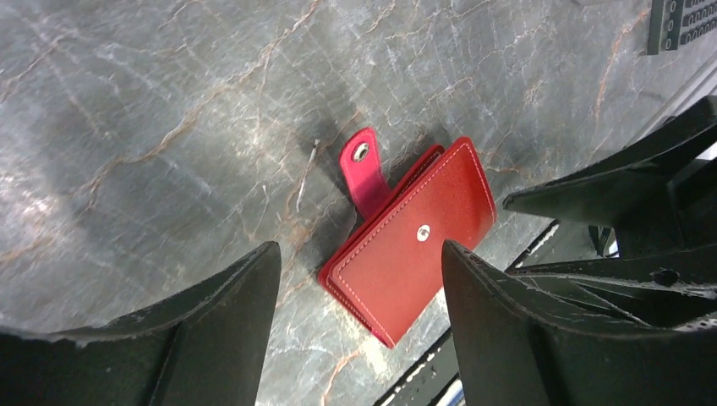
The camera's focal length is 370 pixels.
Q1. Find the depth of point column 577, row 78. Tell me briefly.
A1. Point column 577, row 78 sits 29.0 cm from the camera.

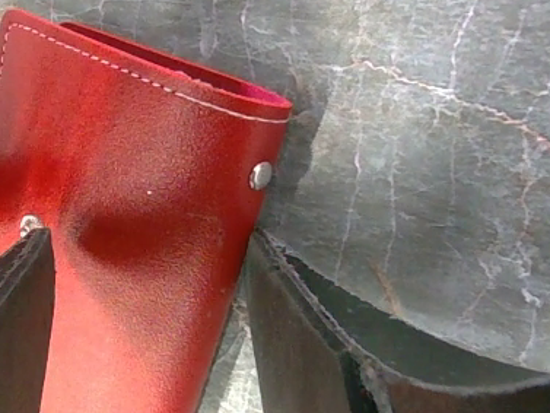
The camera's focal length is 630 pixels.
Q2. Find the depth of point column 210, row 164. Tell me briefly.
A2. Point column 210, row 164 sits 13.4 cm from the camera.

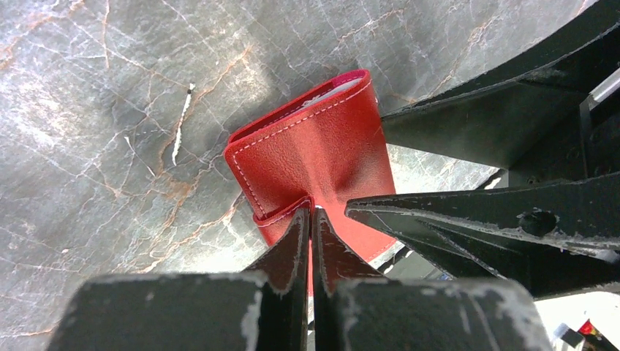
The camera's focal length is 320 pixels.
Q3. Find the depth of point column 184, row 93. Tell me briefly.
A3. Point column 184, row 93 sits 12.5 cm from the camera.

